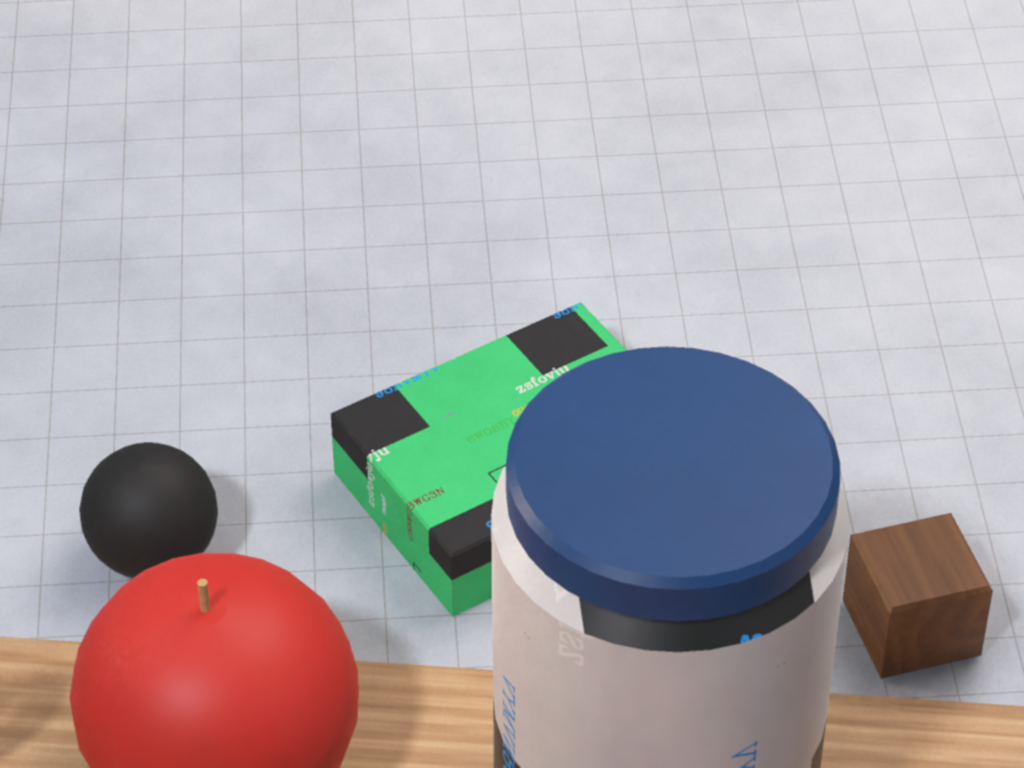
I need to know: is the jar near x=666, y=569 over 100 cm from the camera? Format: JSON
=> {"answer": false}
depth of the ball near x=147, y=507
Answer in cm. Round it. Format: JSON
=> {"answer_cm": 82}
Quick check: how far is the cube near x=916, y=595 from pixel x=897, y=453? Answer in cm. Round it. Format: JSON
=> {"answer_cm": 9}
